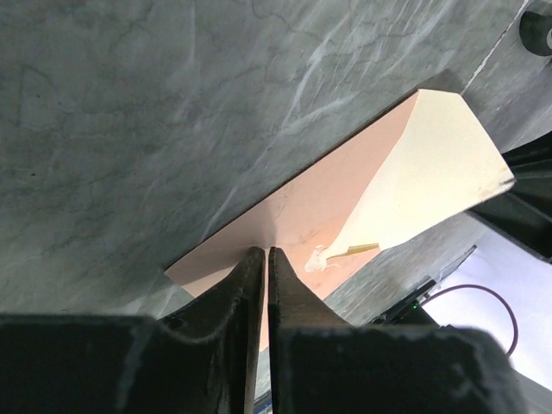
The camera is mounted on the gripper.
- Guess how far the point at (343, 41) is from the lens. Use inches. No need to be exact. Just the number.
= 4
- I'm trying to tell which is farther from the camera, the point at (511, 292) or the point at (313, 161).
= point at (511, 292)
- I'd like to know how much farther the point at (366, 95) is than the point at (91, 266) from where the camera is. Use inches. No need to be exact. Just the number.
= 1
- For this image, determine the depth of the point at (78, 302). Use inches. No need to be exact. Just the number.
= 4
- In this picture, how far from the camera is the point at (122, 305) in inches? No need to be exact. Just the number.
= 5
